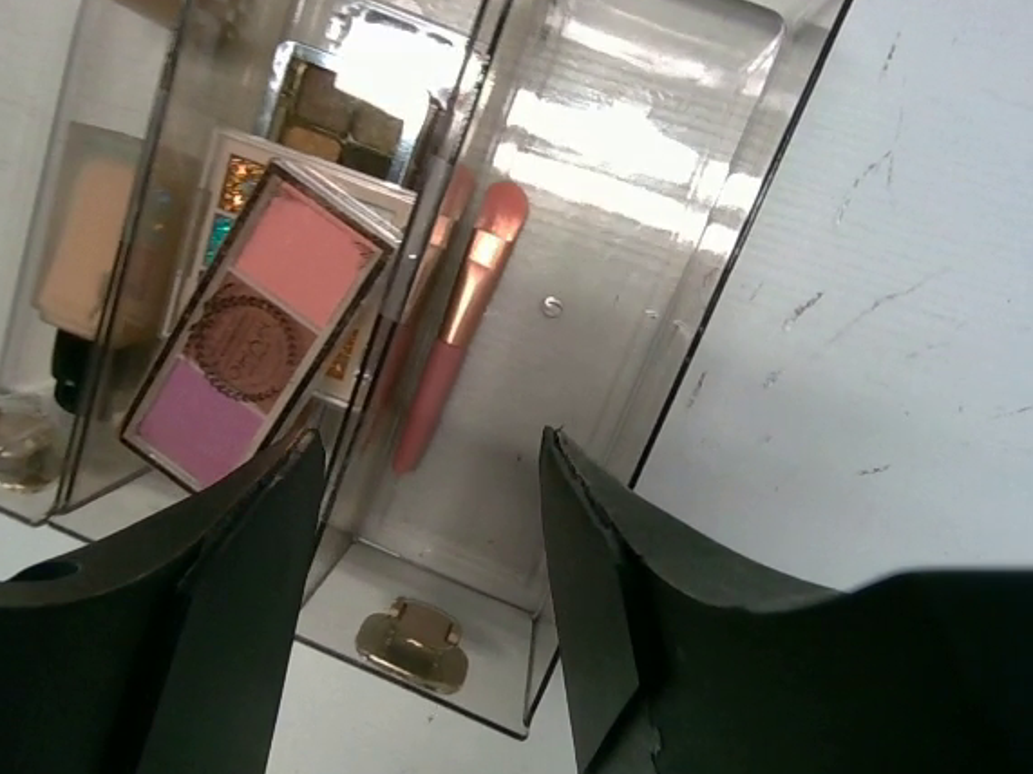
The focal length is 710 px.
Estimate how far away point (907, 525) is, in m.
0.24
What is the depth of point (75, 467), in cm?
22.0
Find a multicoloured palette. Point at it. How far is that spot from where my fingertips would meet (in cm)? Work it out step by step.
Where the fingertips would meet: at (429, 445), depth: about 14.9 cm
Multicoloured palette: at (304, 255), depth: about 20.8 cm
Forward = object depth - fingertip depth = 20.8 - 14.9 = 5.9 cm
Right of the fingertips: about -3.9 cm
Down from the fingertips: about -4.9 cm
Total distance = sqrt(forward^2 + right^2 + down^2) = sqrt(5.9^2 + (-3.9)^2 + (-4.9)^2) = 8.6 cm
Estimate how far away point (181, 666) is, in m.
0.08
